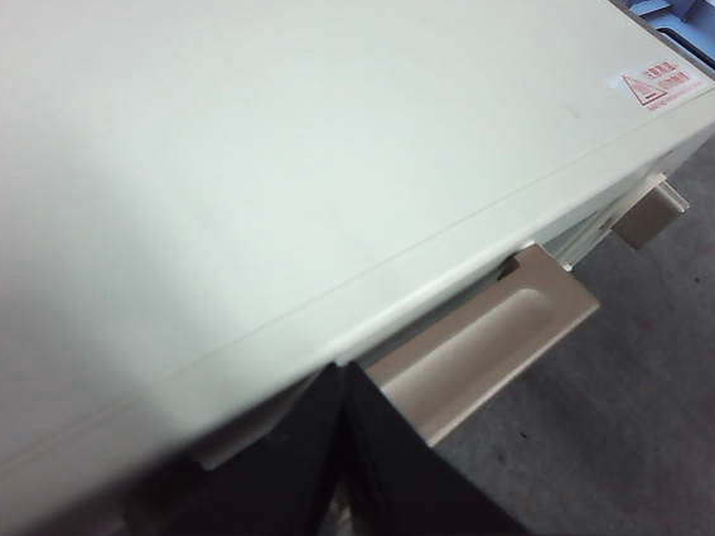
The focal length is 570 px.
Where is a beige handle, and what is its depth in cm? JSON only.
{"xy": [455, 365], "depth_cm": 14.2}
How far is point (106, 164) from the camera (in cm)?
13.2
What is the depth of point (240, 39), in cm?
16.8
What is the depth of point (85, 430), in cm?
10.0
